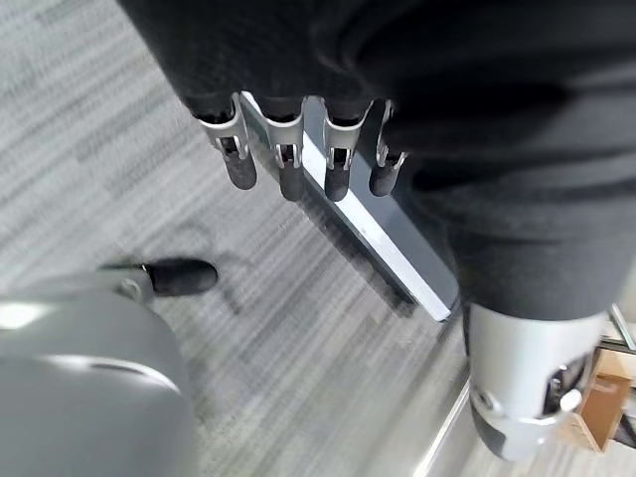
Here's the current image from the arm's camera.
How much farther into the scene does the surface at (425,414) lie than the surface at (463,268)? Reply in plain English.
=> It's 71.4 cm deeper.
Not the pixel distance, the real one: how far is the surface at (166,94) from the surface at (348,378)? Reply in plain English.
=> Looks like 65.4 cm.
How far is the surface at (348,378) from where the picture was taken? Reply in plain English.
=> The surface at (348,378) sits about 69.0 cm away.
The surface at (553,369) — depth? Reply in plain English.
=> 7.7 cm, roughly.
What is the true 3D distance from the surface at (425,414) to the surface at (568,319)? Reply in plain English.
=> About 84.5 cm, straight-line.
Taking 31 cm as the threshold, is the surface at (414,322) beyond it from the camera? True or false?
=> true
